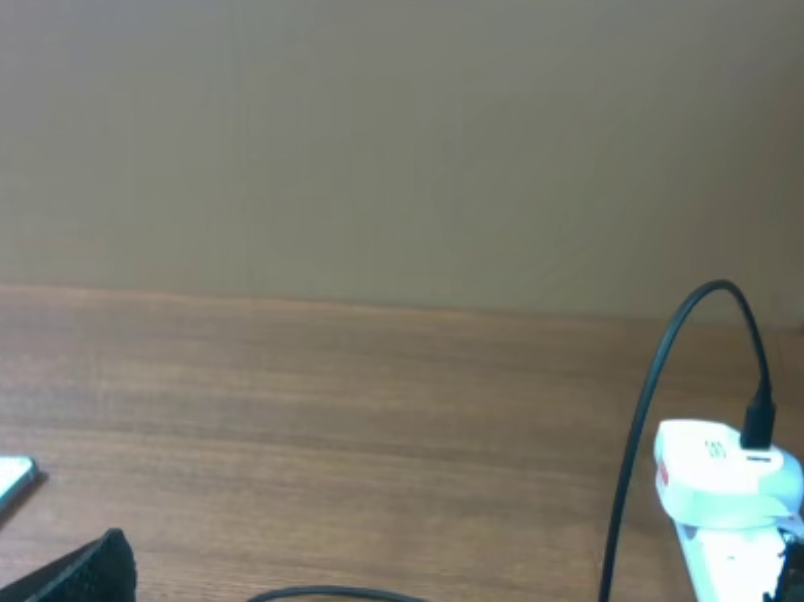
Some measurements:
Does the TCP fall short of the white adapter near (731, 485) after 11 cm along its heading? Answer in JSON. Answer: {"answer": true}
